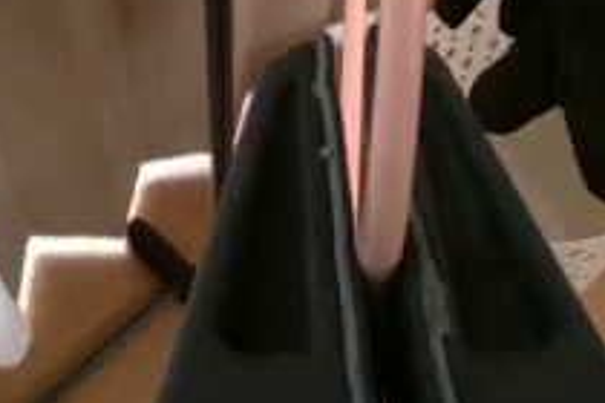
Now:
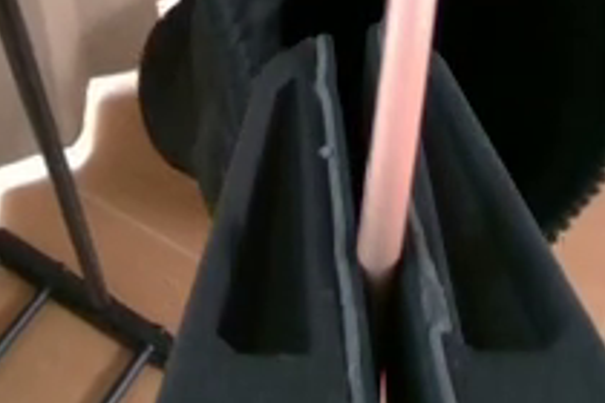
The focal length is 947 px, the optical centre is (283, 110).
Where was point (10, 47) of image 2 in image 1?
[213, 69]
